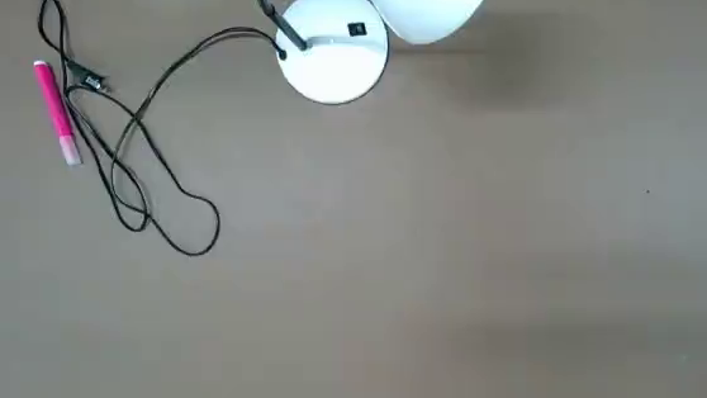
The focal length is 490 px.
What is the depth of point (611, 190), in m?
0.62
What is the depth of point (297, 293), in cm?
64.3
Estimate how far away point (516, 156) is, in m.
0.62
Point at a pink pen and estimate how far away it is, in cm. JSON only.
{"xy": [43, 72], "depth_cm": 60.8}
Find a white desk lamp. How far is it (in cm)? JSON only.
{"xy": [331, 37], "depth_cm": 59.4}
